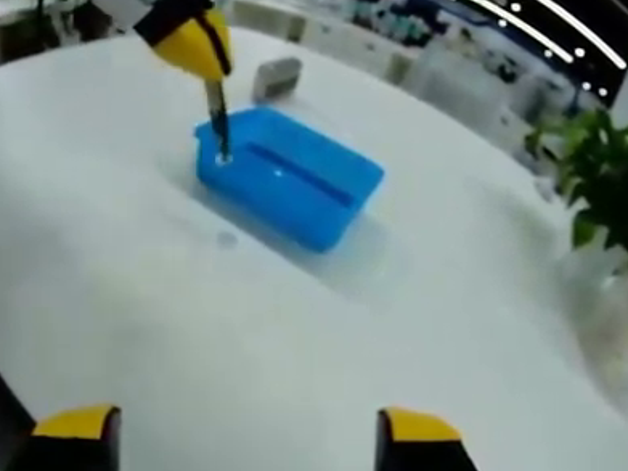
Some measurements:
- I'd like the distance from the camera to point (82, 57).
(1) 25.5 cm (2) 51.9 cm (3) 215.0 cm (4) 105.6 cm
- (2)
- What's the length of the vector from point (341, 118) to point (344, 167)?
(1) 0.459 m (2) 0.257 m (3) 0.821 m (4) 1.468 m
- (2)
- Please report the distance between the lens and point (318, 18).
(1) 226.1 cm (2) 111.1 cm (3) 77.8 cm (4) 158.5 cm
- (1)
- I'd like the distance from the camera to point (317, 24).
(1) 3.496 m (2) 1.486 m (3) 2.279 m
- (3)
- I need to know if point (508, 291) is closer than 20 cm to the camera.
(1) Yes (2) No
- (2)
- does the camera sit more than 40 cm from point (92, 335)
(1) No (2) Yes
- (1)
